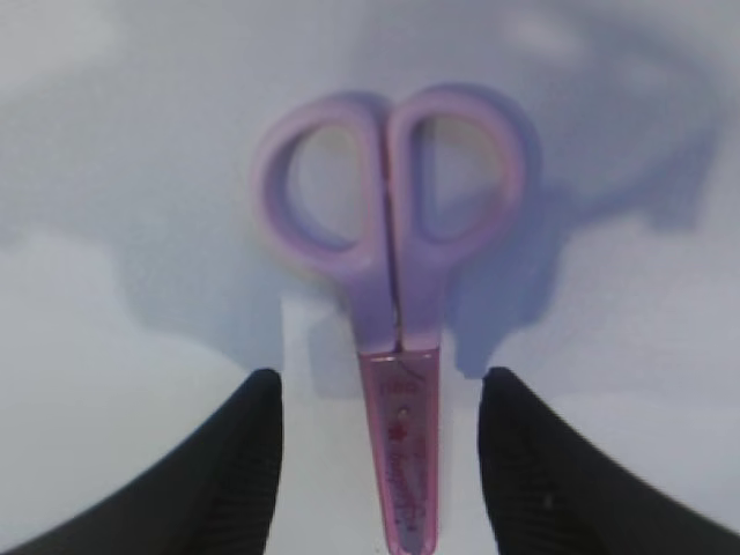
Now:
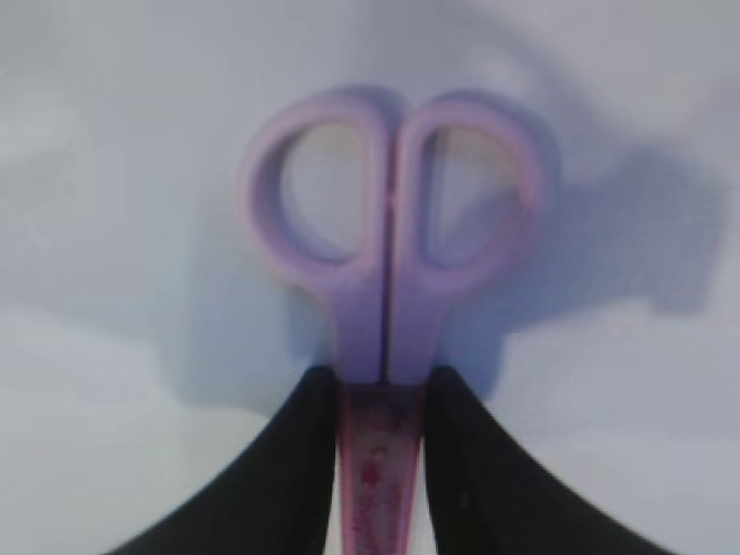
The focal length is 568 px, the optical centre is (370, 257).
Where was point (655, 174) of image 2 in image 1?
[689, 198]
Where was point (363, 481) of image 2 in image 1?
[391, 438]
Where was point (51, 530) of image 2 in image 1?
[75, 454]
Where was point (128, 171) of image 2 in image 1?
[224, 129]
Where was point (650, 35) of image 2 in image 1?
[710, 78]
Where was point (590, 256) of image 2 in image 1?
[620, 261]
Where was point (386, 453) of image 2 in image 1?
[414, 414]
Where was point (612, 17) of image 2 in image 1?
[682, 58]
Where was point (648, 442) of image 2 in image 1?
[634, 428]
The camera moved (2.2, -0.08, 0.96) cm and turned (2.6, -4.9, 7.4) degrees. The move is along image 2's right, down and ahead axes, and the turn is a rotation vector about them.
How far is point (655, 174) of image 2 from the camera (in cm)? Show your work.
In image 1: (689, 198)
Lens distortion: small
Corrected for the turn = (689, 198) rotated by (-2.6, 4.9, -7.4) degrees = (745, 176)
Shift in x = 745 - 655 = 90 px
Pixels from centre = 745 - 370 = 375 px
Depth = (focal length · move right - pixels from centre · move ahead) / shift = (568 · 2.2 - 375 · 0.96) / 90 = (1249.6 - 360) / 90 = 889.6 / 90 = 9.9 cm
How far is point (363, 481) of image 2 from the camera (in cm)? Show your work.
In image 1: (391, 438)
Lens distortion: small
Corrected for the turn = (391, 438) rotated by (-2.6, 4.9, -7.4) degrees = (466, 461)
Shift in x = 466 - 363 = 103 px
Pixels from centre = 466 - 370 = 96 px
Depth = (focal length · move right - pixels from centre · move ahead) / shift = (568 · 2.2 - 96 · 0.96) / 103 = (1249.6 - 92.16) / 103 = 1157.44 / 103 = 11.2 cm
